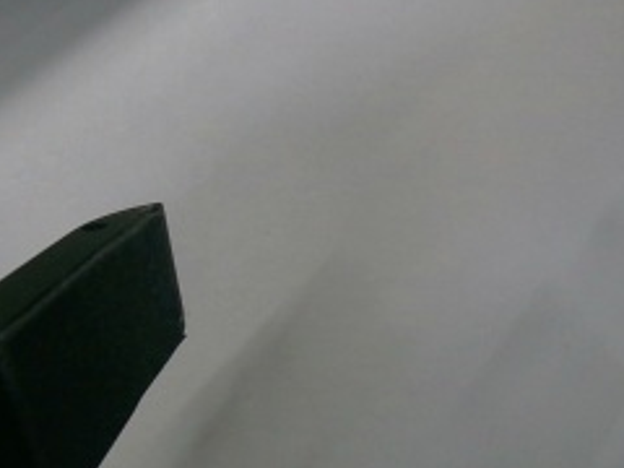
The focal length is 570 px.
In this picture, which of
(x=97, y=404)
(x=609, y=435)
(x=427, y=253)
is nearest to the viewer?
(x=97, y=404)

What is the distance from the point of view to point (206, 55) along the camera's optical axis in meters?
0.162

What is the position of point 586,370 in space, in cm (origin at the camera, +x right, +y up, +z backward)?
(5.5, -2.8, -10.6)

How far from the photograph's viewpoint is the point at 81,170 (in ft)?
0.501

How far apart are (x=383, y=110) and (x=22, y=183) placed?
0.092 metres

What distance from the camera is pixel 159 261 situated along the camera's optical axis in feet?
0.299

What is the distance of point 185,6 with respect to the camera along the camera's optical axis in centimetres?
17.1

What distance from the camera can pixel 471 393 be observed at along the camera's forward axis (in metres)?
0.109

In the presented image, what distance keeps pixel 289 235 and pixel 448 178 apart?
0.129ft

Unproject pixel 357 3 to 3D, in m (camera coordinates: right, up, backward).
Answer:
(0.013, 0.065, -0.159)

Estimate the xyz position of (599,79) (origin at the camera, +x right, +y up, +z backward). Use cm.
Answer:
(7.3, 4.0, -13.4)

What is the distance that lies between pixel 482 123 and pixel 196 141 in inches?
2.84

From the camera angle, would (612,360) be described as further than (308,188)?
No

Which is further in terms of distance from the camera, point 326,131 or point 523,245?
point 326,131

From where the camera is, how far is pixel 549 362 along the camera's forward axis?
10.8 centimetres

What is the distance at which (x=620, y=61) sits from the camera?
0.135 metres

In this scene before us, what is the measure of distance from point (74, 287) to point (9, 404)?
0.015 meters

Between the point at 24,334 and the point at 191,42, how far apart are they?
0.385ft

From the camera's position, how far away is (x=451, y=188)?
0.425ft

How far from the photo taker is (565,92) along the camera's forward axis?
13.4 centimetres

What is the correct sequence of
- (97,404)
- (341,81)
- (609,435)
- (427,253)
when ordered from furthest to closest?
(341,81) > (427,253) > (609,435) > (97,404)

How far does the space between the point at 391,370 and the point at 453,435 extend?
0.018 meters

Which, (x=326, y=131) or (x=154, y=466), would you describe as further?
(x=326, y=131)
